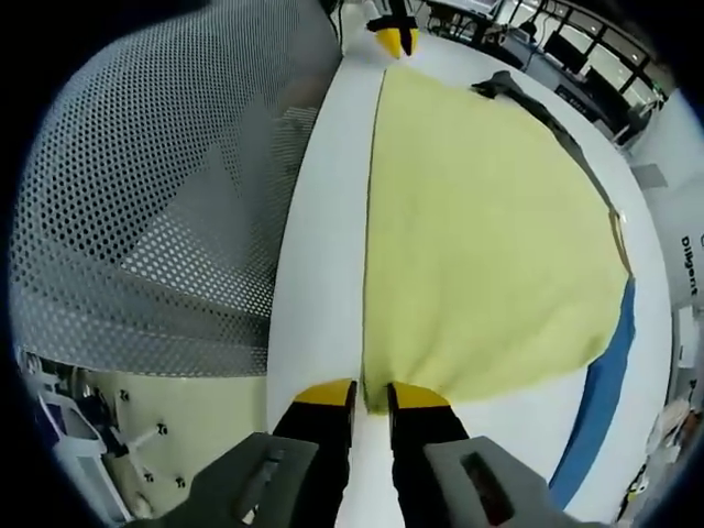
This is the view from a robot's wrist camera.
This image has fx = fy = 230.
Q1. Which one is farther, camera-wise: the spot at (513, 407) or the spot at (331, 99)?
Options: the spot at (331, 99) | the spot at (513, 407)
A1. the spot at (331, 99)

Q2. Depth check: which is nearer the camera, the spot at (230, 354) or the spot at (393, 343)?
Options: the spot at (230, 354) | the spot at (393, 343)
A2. the spot at (230, 354)

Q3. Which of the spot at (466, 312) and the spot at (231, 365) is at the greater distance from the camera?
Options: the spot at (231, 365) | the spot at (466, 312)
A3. the spot at (466, 312)

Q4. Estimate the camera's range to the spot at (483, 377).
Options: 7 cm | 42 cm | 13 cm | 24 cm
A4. 13 cm

